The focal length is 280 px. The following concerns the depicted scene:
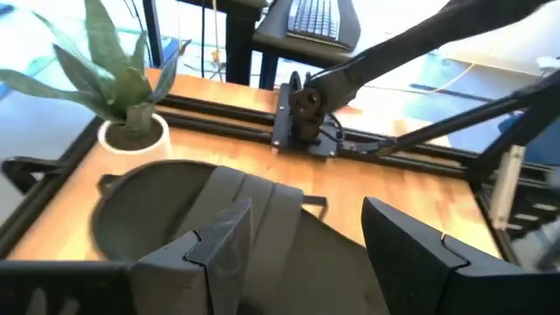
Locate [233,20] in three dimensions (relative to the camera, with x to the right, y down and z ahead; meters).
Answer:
(-0.130, -0.370, 0.744)

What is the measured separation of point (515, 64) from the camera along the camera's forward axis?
2632 millimetres

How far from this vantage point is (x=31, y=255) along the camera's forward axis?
351 millimetres

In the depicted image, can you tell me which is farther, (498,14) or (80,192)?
(80,192)

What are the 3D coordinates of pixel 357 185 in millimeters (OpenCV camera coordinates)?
(138, 44, 525)

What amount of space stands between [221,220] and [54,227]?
0.424 metres

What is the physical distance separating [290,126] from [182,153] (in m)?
0.209

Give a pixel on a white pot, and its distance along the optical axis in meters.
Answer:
[125,156], 0.400 meters

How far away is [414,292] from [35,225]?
482mm

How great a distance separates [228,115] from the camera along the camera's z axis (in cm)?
59.0

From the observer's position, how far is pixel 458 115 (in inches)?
18.55

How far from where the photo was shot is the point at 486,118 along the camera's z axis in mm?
450

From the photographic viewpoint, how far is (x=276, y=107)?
0.644m

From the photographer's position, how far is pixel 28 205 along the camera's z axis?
1.262 feet

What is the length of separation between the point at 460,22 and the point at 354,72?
0.142 meters

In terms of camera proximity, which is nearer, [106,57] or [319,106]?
[106,57]

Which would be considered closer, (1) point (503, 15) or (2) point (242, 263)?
(2) point (242, 263)

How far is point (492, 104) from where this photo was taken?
1.465 feet
